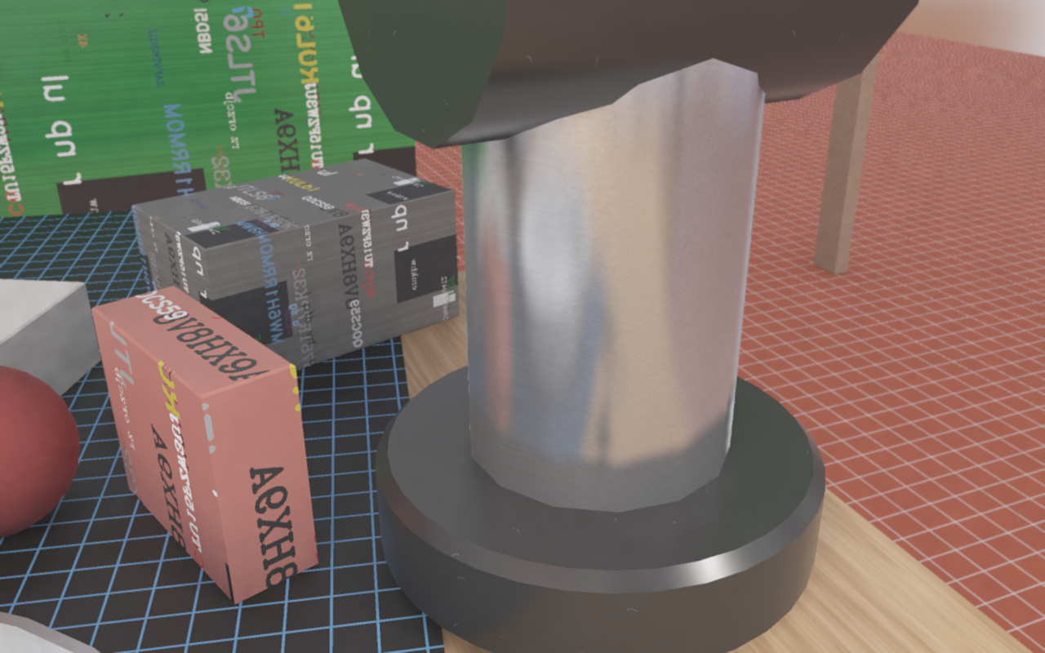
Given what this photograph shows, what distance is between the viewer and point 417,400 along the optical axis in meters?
0.327

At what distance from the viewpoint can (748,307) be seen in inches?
79.17

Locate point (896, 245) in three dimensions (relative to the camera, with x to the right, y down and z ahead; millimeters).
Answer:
(924, -200, 2355)

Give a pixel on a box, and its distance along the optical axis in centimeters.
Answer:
[210,437], 26.0 centimeters

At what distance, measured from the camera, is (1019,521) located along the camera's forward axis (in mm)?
1329

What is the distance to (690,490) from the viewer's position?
0.275 meters

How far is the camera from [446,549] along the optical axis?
25.8 cm

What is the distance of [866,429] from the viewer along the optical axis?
1.555 meters

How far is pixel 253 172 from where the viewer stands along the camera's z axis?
2.448ft

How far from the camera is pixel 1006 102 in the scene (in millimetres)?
3906

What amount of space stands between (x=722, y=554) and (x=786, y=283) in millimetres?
1961

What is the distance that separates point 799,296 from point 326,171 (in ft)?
5.676

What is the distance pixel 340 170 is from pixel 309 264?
0.089m

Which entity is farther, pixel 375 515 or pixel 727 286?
pixel 375 515

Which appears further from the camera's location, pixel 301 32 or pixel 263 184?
pixel 301 32

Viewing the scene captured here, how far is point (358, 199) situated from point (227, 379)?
0.615ft

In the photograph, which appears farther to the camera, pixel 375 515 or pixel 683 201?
pixel 375 515

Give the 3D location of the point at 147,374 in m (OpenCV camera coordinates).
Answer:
(-0.112, 0.014, 0.284)
